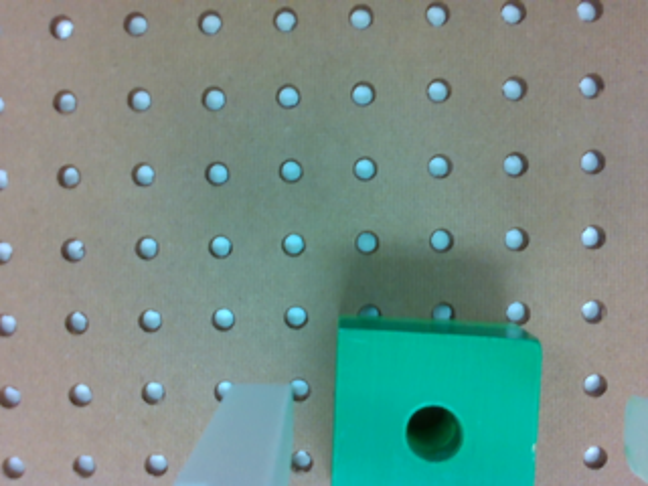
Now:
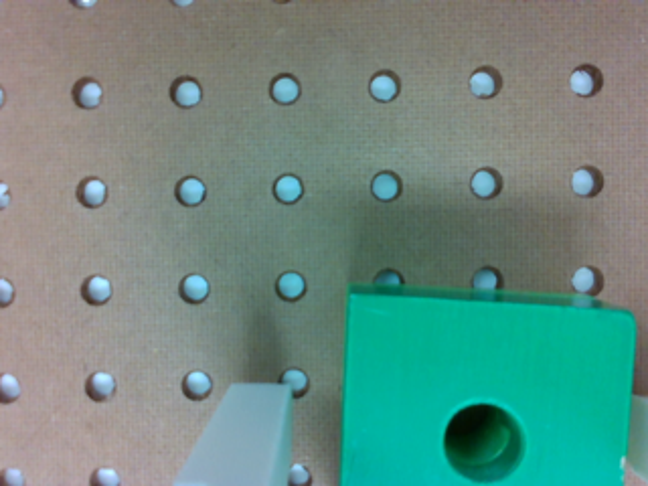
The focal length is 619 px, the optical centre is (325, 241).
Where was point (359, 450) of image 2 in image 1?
[345, 440]
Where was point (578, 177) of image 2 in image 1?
[510, 235]
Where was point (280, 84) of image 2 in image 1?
[287, 166]
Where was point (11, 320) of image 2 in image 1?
[85, 344]
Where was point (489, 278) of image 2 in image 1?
[445, 310]
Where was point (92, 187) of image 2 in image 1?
[146, 243]
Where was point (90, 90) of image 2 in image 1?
[144, 171]
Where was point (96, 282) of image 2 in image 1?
[149, 314]
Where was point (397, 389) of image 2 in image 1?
[373, 396]
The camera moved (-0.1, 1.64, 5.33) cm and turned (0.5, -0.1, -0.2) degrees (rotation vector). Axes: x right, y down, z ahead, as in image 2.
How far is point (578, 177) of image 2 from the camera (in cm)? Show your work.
Match in image 1: (510, 235)
Lens distortion: small
With the camera's turn undone = (510, 235) rotated by (-0.5, 0.1, 0.2) degrees = (511, 241)
Shift in x = 511 - 578 = -67 px
Pixels from centre = 511 - 325 = 186 px
Depth = (focal length * move right - pixels from centre * move ahead) / shift = (619 * (-0.1) - 186 * 5.33) / (-67) = (-61.9 - 991.38) / (-67) = -1053.28 / (-67) = 15.7 cm
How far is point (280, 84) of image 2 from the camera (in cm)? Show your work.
Match in image 1: (287, 166)
Lens distortion: small
With the camera's turn undone = (287, 166) rotated by (-0.5, 0.1, 0.2) degrees = (288, 171)
Shift in y = 171 - 84 = 87 px
Pixels from centre = 171 - 241 = -70 px
Depth = (focal length * move down - pixels from centre * move ahead) / shift = (619 * 1.64 - (-70) * 5.33) / 87 = (1015.16 - (-373.1)) / 87 = 1388.26 / 87 = 16.0 cm
